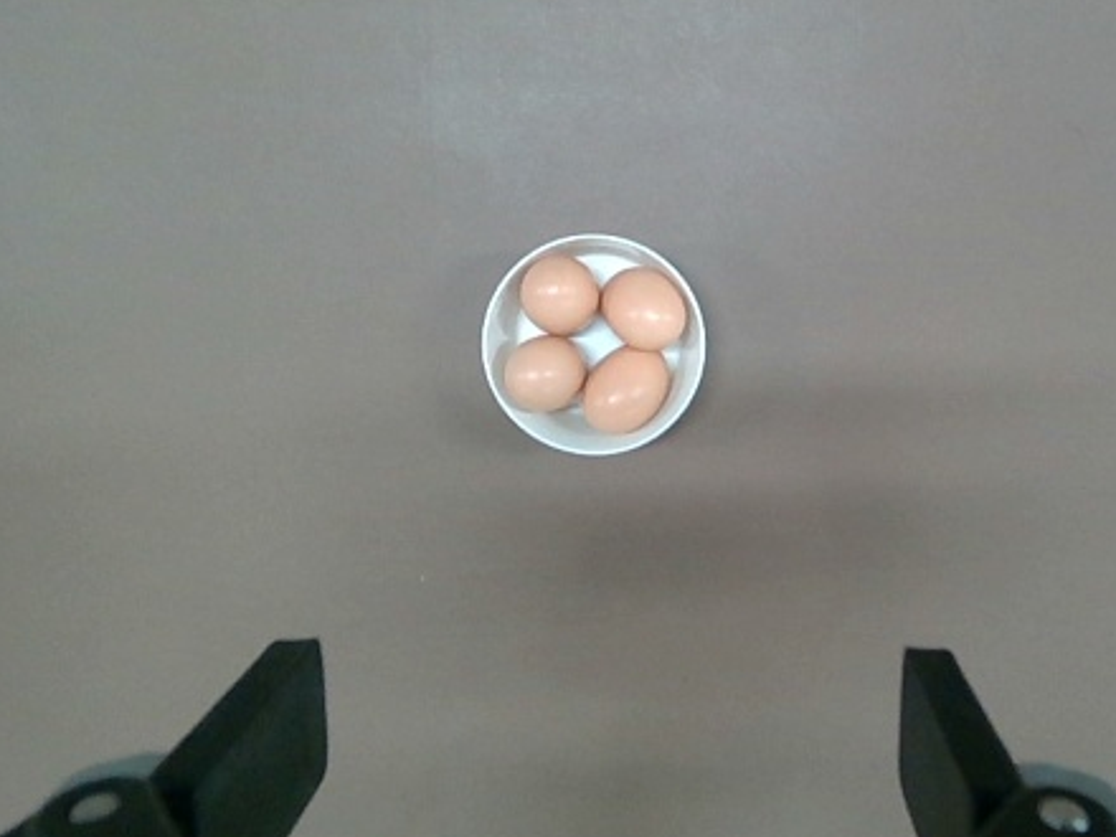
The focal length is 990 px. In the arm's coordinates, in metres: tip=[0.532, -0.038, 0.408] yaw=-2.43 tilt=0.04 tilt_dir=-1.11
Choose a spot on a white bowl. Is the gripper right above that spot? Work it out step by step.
White bowl: at (604, 254)
Where the gripper would land: (653, 368)
Gap right in the image ≈ -0.027 m
Gap up in the image ≈ 0.060 m
Image right, in the arm's axes = (cos(yaw), sin(yaw)) = (cos(-2.43), sin(-2.43)) = (-0.757, -0.653)
Image up, in the arm's axes = (-sin(yaw), cos(yaw)) = (0.653, -0.757)
Move = gap right × image right + gap up × image up = -0.027 × (-0.757, -0.653) + 0.060 × (0.653, -0.757) = (0.060, -0.028) m
New position = tip + move = (0.532, -0.038) + (0.060, -0.028) = (0.592, -0.066) m
Distance to move = √(0.060² + (-0.028)²) = 0.066 m
Lined up (within 0.02 m)? 0.066 ≥ 0.02, so no
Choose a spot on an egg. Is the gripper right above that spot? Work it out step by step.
Egg: at (625, 389)
Where the gripper would land: (653, 368)
Gap right in the image ≈ -0.016 m
Gap up in the image ≈ -0.010 m
Image right, in the arm's axes = (cos(yaw), sin(yaw)) = (cos(-2.43), sin(-2.43)) = (-0.757, -0.653)
Image up, in the arm's axes = (-sin(yaw), cos(yaw)) = (0.653, -0.757)
Move = gap right × image right + gap up × image up = -0.016 × (-0.757, -0.653) + (-0.010) × (0.653, -0.757) = (0.006, 0.018) m
New position = tip + move = (0.532, -0.038) + (0.006, 0.018) = (0.538, -0.020) m
Distance to move = √(0.006² + 0.018²) = 0.019 m
Lined up (within 0.02 m)? 0.019 < 0.02, so yes
